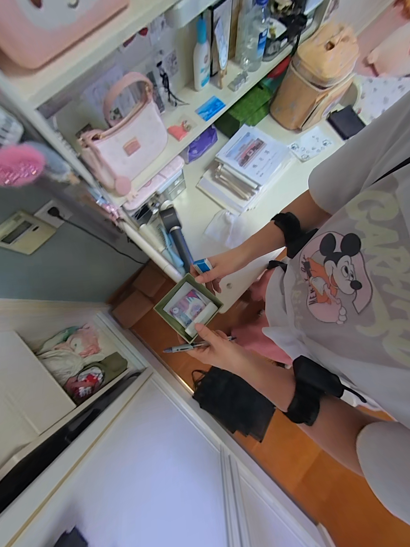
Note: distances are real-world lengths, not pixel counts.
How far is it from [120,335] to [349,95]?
5.222 feet

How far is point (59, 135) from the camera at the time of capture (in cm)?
30.9

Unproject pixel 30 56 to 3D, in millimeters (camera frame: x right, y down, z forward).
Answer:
(-227, -282, 236)

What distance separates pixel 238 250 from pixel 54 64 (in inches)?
14.99

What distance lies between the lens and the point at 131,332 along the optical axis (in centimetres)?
128.5

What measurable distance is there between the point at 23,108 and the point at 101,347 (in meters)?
1.13

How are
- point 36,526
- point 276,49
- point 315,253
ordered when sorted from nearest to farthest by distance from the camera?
1. point 315,253
2. point 36,526
3. point 276,49

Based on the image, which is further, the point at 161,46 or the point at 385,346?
the point at 161,46

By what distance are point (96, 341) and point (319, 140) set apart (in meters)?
1.46

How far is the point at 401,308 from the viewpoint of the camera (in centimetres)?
17.4

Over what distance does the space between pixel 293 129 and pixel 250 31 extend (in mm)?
309

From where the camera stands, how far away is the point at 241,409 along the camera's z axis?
119.2cm

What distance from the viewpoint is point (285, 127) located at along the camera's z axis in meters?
0.70

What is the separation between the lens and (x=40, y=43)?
23.3 cm

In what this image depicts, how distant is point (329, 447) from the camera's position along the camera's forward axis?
26.7cm

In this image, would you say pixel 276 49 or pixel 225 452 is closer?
pixel 276 49

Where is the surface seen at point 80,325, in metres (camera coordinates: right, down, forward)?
(-0.738, 0.307, 1.078)

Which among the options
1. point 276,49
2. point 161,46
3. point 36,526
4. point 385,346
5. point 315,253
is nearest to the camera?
point 385,346

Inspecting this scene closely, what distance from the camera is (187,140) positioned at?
54.0 cm

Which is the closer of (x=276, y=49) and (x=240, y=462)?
(x=276, y=49)

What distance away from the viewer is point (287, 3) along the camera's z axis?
1.696 ft

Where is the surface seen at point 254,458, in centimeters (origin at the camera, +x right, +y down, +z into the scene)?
(31.5, 116.5, 114.5)

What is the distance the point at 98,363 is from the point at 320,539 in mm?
1540
